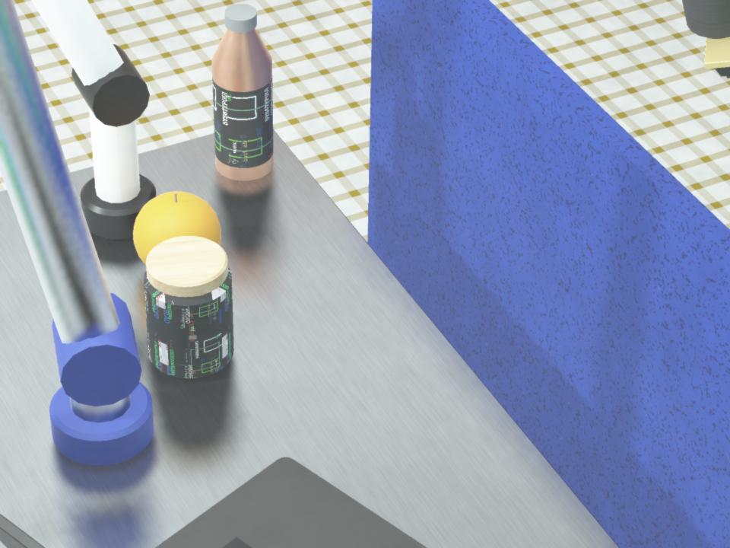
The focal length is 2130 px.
Which would the camera see as farther away: the spot at (53, 45) or the bottle at (242, 98)? Answer: spot at (53, 45)
Please report the distance between the lens and the jar at (188, 307). Answer in m. Number only. Answer: 1.78
The spot at (113, 457) — depth, in m? Number only. Answer: 1.74
